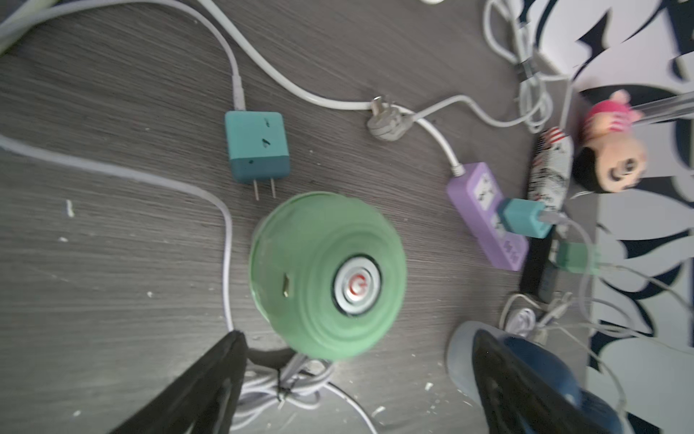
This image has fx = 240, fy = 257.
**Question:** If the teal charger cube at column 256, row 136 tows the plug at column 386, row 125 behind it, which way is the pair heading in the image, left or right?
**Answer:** left

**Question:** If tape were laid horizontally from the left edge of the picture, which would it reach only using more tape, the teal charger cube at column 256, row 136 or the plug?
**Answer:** the plug

